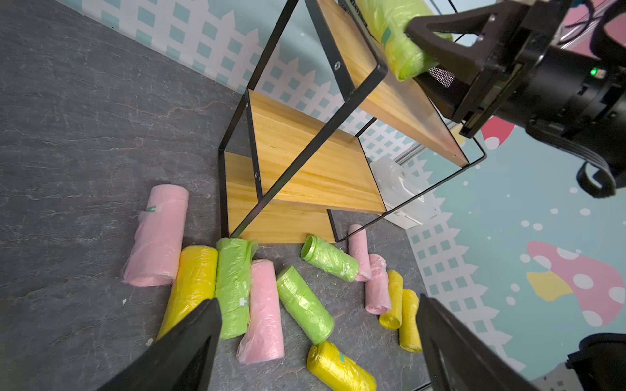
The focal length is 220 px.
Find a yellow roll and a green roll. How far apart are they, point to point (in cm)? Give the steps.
Yellow roll: pixel (335, 369), depth ≈ 36.5 cm
Green roll: pixel (298, 299), depth ≈ 38.9 cm
Offset across the image ≈ 11.9 cm
Depth offset = 38.9 − 36.5 = 2.4 cm
Straight-line distance = √(offset across the image² + depth offset²) = √(11.9² + 2.4²) = 12.1 cm
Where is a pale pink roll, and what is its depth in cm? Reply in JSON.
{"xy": [261, 345], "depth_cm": 31.7}
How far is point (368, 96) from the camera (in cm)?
19.1
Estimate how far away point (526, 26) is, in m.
0.148
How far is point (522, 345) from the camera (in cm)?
57.2
